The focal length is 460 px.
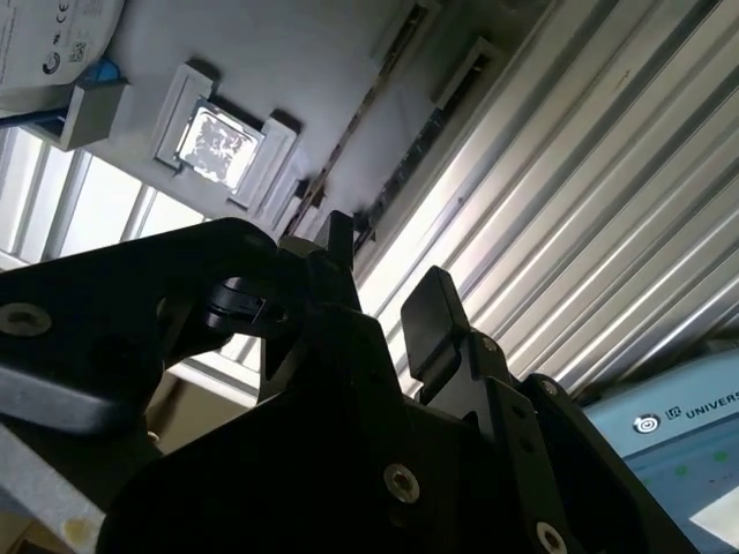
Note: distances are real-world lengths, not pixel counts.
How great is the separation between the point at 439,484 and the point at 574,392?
0.988 feet

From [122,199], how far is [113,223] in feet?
0.06

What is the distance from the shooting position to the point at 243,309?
0.10 metres

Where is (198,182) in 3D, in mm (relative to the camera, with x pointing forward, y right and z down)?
(252, -95, -52)

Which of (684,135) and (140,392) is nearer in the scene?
(140,392)

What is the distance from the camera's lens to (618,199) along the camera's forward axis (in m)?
0.27

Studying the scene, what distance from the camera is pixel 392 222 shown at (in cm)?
26.5

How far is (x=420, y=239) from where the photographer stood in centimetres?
27.9

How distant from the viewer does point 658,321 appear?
304mm

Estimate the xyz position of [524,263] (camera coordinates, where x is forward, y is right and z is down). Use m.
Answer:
(0.286, 0.098, -0.008)

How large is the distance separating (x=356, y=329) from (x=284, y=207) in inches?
7.00

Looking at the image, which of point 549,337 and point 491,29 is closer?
point 491,29

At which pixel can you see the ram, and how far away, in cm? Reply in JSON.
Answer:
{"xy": [352, 128], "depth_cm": 24.0}

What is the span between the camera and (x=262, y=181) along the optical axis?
9.72 inches

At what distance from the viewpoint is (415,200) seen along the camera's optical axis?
0.876 ft

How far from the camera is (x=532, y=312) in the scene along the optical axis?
0.30m

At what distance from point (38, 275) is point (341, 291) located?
5.9 cm
